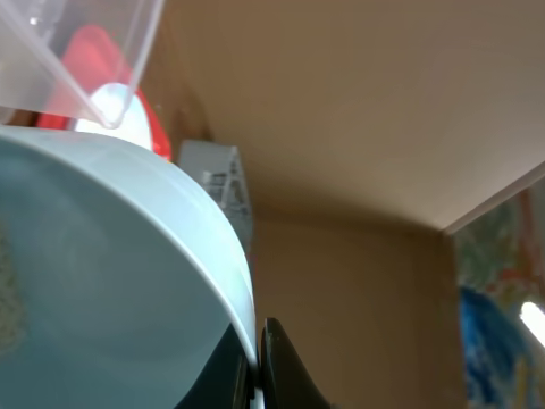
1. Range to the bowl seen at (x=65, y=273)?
Close to 5.2 inches.
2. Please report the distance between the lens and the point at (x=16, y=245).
The camera is 5.0 inches from the point at (x=16, y=245).
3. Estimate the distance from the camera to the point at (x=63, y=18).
Maybe 12.1 inches.
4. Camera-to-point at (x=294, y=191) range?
Estimated at 41.1 inches.
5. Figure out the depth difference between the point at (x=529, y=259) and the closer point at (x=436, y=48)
Looks like 63.3 inches.
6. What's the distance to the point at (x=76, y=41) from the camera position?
Approximately 11.7 inches.
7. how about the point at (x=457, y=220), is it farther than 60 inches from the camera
No.
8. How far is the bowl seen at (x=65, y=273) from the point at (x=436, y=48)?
Roughly 22.8 inches in a straight line.
